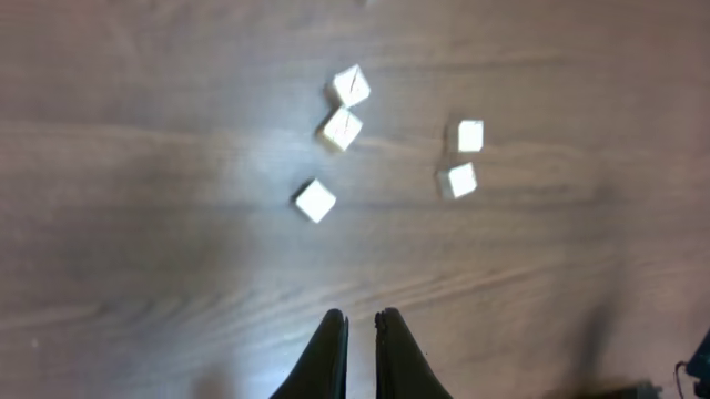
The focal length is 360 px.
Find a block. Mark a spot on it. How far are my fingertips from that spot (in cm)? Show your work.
Where the fingertips would meet: at (352, 327), depth ≈ 9.5 cm
Block: at (316, 198), depth ≈ 35.5 cm
Ahead = object depth − fingertip depth = 35.5 − 9.5 = 26.0 cm
Right of the fingertips ≈ -3.8 cm
Down from the fingertips ≈ -3.5 cm
Total distance = √(ahead² + right² + down²) = √(26.0² + (-3.8)² + (-3.5)²) = 26.5 cm
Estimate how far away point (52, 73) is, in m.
0.306
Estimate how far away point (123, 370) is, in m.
0.338
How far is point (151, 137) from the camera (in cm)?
33.3
